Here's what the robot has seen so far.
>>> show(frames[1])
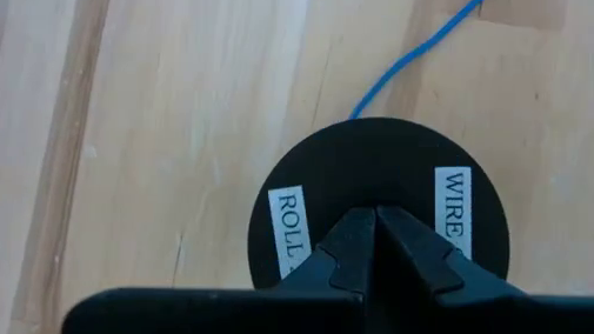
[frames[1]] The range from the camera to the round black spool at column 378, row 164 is 4 inches.
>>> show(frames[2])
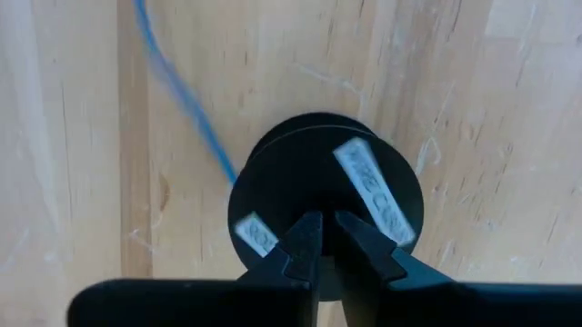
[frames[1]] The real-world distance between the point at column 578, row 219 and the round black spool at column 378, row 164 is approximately 3 inches.
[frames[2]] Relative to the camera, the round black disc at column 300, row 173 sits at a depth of 4 inches.
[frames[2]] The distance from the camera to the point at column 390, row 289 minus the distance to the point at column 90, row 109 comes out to -3 inches.
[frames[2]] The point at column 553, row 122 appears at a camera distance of 5 inches.
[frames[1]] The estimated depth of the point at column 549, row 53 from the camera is 5 inches.
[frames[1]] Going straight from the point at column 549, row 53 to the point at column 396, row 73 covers 2 inches.
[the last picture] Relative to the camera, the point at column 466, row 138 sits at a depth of 5 inches.
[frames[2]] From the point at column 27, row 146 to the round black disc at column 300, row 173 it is 5 inches.
